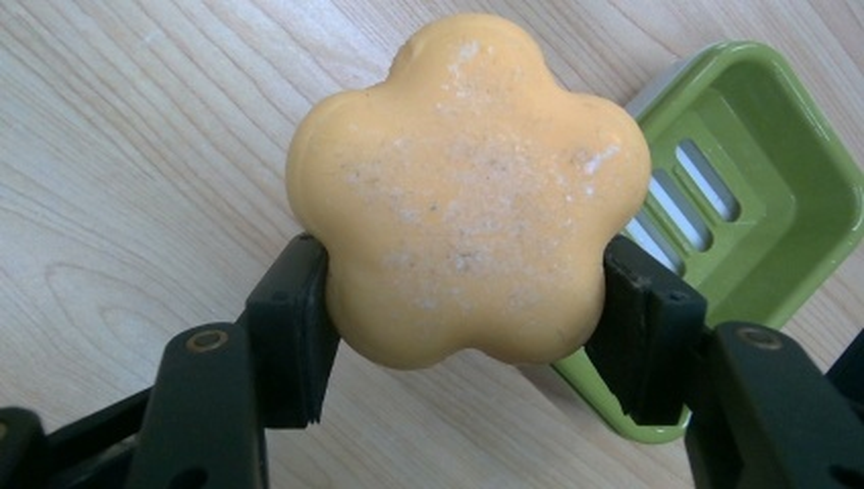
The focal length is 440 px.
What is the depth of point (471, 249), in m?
0.070
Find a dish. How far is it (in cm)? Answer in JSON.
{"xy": [761, 216], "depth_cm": 18.5}
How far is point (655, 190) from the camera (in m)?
0.179
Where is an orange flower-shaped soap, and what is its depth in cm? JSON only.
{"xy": [469, 188], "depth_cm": 6.9}
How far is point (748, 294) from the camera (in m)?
0.173
